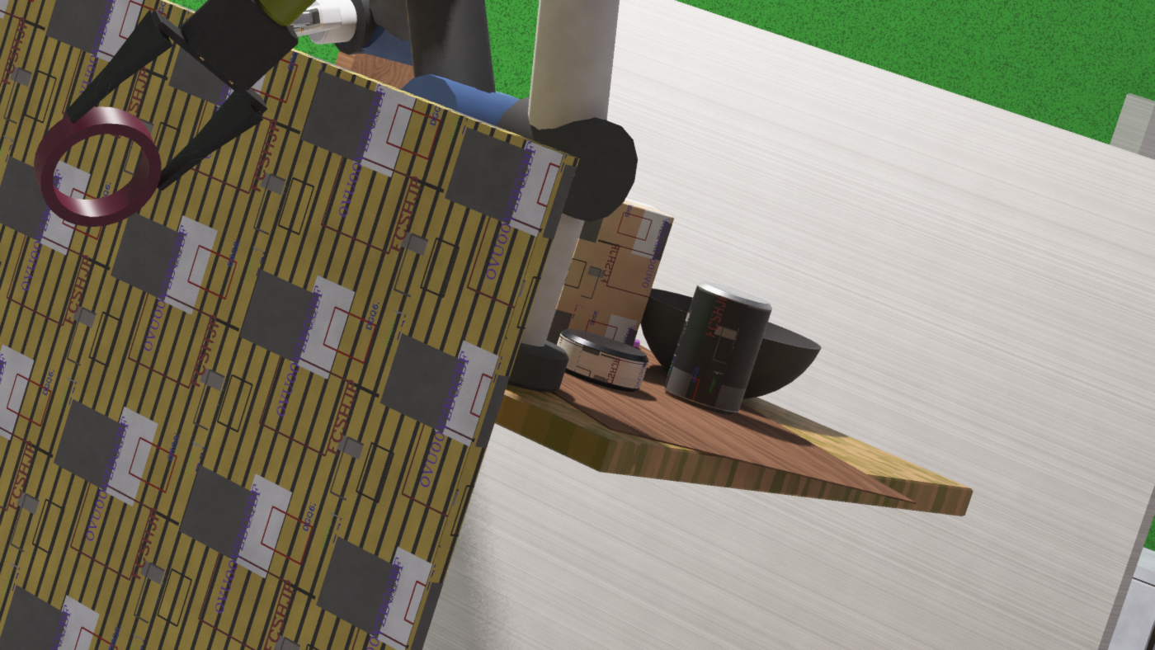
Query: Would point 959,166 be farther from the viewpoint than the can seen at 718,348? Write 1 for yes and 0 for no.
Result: 1
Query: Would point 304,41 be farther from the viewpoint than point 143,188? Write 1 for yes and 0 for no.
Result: 1
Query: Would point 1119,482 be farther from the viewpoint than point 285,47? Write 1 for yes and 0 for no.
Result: 1
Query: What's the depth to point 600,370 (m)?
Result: The depth is 2.98 metres.
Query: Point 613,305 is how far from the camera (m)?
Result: 3.17 metres.
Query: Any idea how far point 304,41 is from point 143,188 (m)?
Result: It comes to 3.21 metres.
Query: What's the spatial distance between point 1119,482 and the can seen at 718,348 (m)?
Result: The distance is about 0.55 metres.
